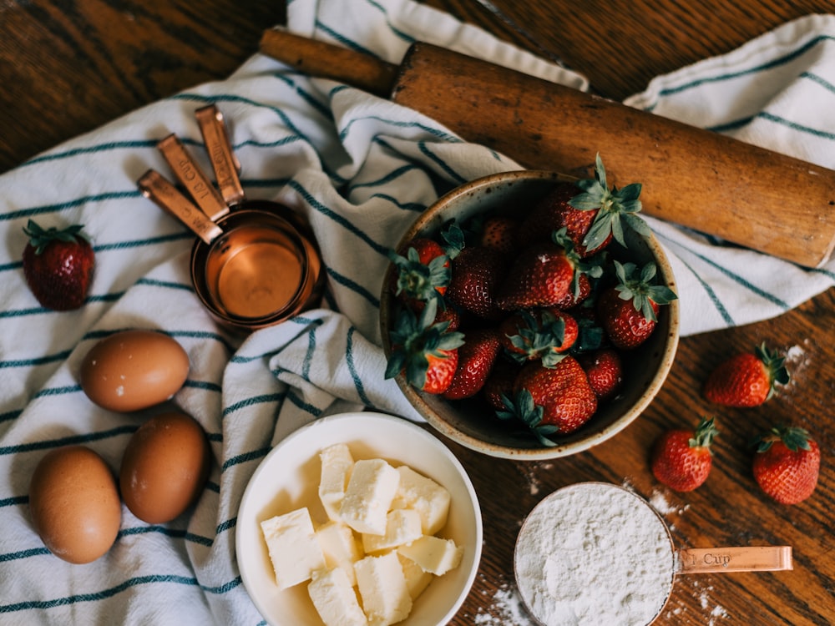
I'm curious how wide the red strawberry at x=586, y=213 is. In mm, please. Roughly 45 millimeters.
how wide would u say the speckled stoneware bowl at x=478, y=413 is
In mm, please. 138 millimeters or so.
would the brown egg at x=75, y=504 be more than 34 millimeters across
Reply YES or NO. YES
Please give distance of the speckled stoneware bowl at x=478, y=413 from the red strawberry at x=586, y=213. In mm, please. Close to 111 millimeters.
